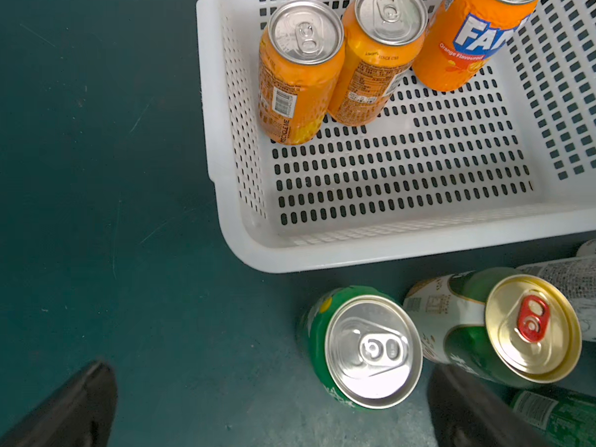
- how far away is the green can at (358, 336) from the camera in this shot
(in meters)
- 0.187 m.
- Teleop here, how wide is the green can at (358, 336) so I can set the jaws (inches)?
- 2.4 in.
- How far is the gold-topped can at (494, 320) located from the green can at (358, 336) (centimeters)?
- 7.9 cm.
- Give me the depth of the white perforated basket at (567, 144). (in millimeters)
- 309 mm.
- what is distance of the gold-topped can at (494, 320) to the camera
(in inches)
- 7.5 in.
